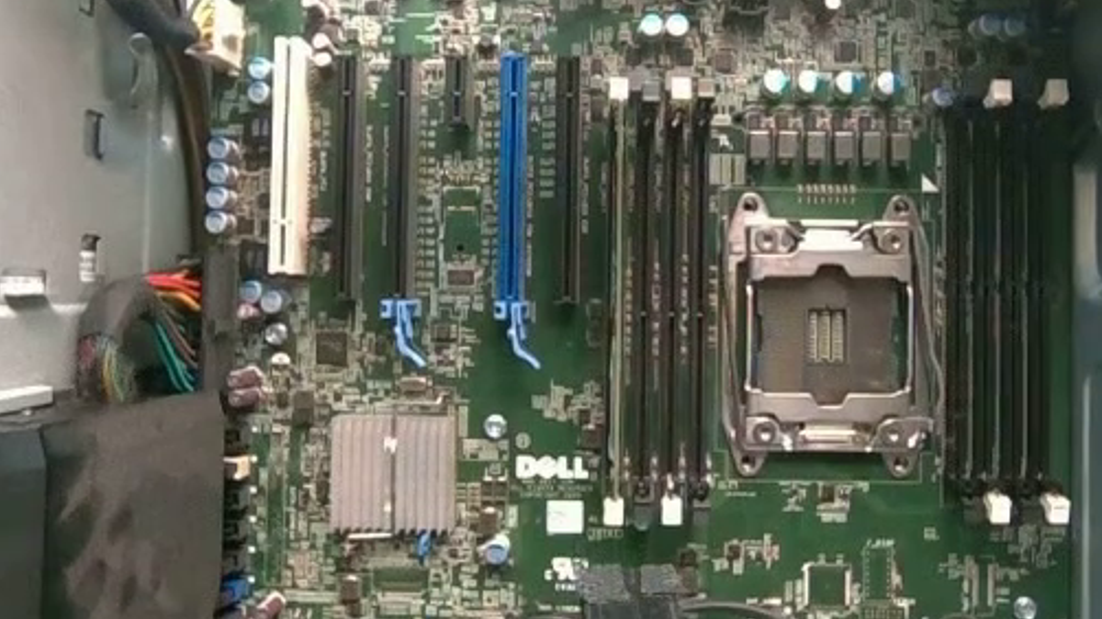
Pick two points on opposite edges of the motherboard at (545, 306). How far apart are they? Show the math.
Real span ~ 30.5 cm
Endpoints: (240, 308), (1068, 304)
Span in pixels = sqrt((1068 - 240)**2 + (308 - 304)**2) = 828 px
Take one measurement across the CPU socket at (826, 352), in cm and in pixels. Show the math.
Real span ~ 8.4 cm
Endpoints: (826, 220), (826, 451)
Span in pixels = 451 - 220 = 231 px
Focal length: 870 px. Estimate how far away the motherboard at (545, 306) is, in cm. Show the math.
Depth = focal length * real span / span in pixels = 870 * 30.5 / 828 = 32.0 cm
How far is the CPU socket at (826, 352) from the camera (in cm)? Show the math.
Depth = focal length * real span / span in pixels = 870 * 8.4 / 231 = 31.6 cm
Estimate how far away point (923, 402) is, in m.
0.317
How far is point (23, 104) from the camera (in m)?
0.234
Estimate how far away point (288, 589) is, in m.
0.320
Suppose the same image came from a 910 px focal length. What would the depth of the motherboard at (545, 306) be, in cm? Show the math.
Depth = focal length * real span / span in pixels = 910 * 30.5 / 828 = 33.5 cm
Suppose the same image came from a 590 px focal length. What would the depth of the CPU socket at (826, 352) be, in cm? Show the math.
Depth = focal length * real span / span in pixels = 590 * 8.4 / 231 = 21.5 cm
